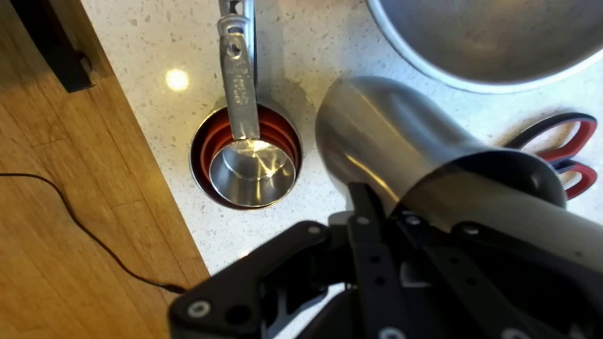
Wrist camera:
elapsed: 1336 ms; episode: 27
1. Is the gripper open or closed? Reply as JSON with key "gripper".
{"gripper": "open"}
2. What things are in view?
Measuring cups, metal cup, metal bowl, scissors-like handles, black cable, gripper
3. If you measured straight from the surface at column 62, row 293 to the surface at column 236, row 85 with a ruler, what would you get?
175.6 cm
4. I want to know how far the surface at column 101, row 246 is from the camera.
142.8 cm
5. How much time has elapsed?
1336 ms
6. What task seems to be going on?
The gripper seems to be picking up or moving a metal cup on the counter.
